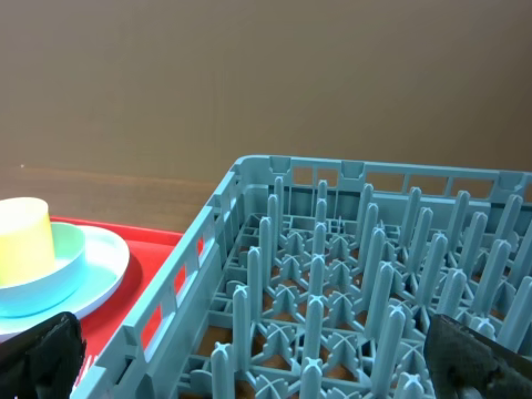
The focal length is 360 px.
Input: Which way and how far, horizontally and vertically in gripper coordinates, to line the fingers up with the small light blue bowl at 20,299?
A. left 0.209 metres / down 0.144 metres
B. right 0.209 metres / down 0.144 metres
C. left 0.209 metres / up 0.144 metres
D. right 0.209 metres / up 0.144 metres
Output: A
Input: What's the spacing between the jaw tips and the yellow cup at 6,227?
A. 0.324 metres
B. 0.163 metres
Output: A
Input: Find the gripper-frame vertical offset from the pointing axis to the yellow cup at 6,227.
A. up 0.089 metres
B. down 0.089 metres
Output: B
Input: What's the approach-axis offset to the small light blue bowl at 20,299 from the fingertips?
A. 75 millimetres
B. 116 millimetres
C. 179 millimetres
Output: C
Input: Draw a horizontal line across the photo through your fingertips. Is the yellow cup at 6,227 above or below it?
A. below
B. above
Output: B
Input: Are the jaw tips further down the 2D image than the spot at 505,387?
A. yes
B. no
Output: B
